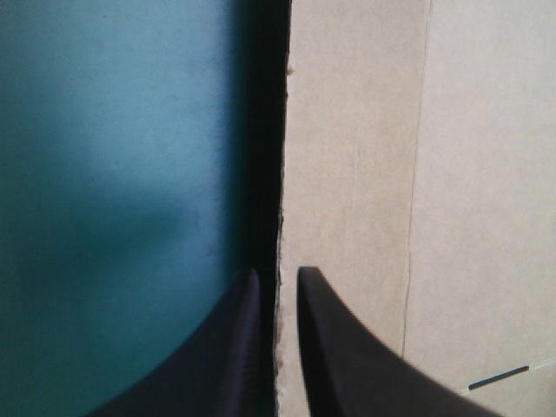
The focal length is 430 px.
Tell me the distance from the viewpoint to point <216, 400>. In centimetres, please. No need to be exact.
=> around 6 centimetres
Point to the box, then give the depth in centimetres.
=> <365, 174>, 21 centimetres
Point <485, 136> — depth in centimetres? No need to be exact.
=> around 26 centimetres
